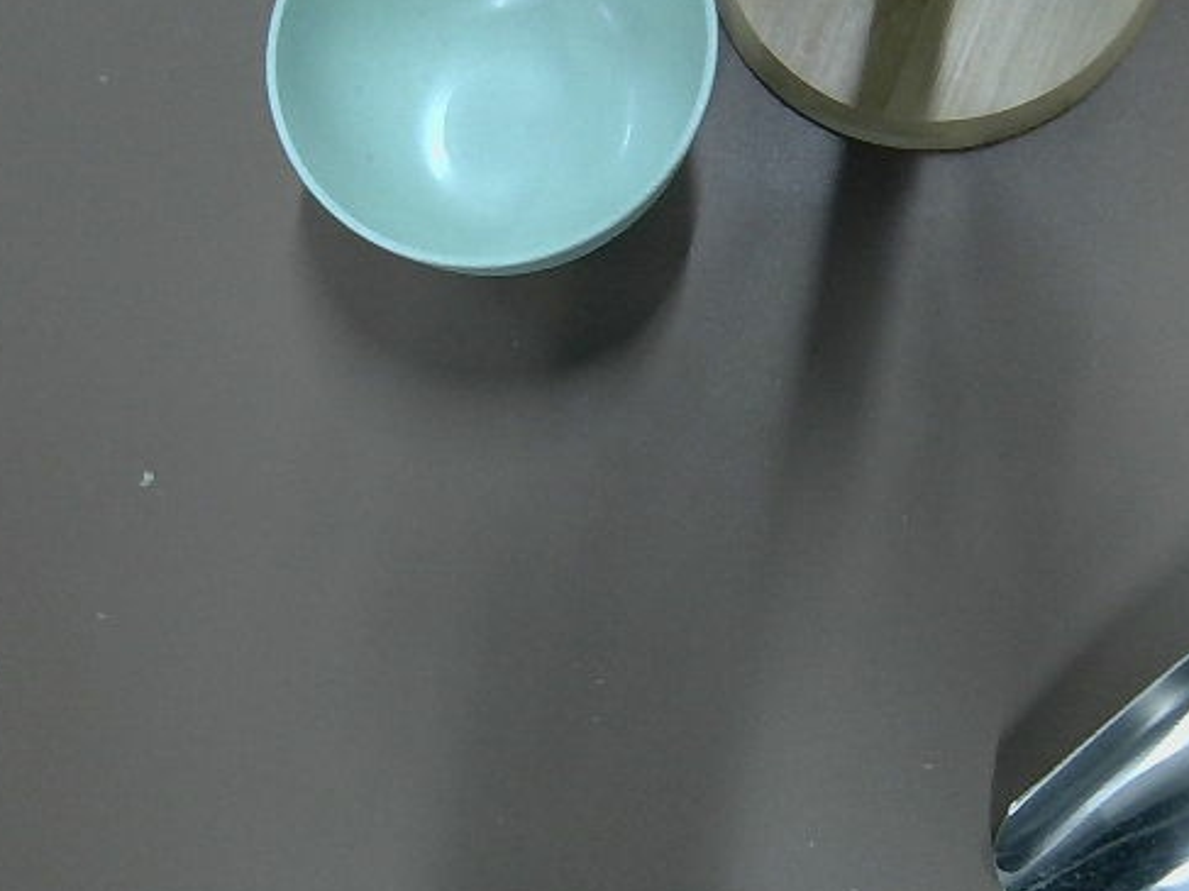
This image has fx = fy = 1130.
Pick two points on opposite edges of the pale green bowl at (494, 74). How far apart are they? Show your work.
Real size ≈ 13.0 cm
Edges: (269, 91), (709, 91)
Size in pixels = 709 − 269 = 440 px
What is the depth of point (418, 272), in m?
0.383
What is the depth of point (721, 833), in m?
0.353
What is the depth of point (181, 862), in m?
0.370
